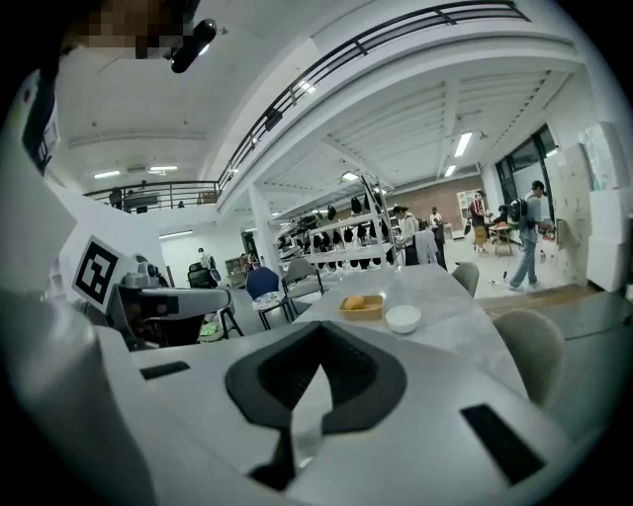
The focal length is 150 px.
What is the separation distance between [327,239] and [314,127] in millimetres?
1694

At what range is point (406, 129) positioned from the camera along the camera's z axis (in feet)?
6.569

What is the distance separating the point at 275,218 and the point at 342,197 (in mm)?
1170

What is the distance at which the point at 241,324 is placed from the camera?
6.841 ft

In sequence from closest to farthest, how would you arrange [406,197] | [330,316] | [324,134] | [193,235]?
[330,316] → [324,134] → [193,235] → [406,197]

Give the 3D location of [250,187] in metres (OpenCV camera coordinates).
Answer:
(-1.355, -1.156, 2.550)

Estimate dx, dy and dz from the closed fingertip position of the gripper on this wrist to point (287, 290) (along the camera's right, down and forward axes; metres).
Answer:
(-0.445, 0.491, 1.754)

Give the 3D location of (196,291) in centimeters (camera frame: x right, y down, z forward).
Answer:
(-13.5, 4.6, 12.8)

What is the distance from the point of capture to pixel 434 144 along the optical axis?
2.442m

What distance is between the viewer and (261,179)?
2.490m

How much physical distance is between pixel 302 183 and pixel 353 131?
6.525 feet

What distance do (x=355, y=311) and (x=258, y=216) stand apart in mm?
2533

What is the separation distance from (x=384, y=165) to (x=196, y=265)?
5.030 metres

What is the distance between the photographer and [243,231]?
5031mm

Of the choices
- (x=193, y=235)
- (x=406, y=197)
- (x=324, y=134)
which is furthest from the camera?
(x=406, y=197)

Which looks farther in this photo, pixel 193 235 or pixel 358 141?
pixel 193 235

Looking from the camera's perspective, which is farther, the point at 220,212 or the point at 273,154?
the point at 220,212

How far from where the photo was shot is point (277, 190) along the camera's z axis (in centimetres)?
340.1

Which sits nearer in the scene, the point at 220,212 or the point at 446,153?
the point at 446,153

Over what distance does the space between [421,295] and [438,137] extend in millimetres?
3565

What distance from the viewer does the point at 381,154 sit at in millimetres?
2893

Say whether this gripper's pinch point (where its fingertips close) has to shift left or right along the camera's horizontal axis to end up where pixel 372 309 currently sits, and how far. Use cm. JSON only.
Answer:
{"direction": "right", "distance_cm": 17.6}

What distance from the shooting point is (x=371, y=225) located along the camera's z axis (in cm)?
202.4

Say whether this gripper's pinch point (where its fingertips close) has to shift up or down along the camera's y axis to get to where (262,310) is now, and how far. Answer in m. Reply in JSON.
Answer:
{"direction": "down", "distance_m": 0.628}

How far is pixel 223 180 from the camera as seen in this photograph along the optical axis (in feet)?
12.290

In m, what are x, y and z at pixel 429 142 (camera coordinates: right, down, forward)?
(2.325, -2.284, 2.396)

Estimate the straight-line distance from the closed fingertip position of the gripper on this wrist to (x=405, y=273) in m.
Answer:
0.879
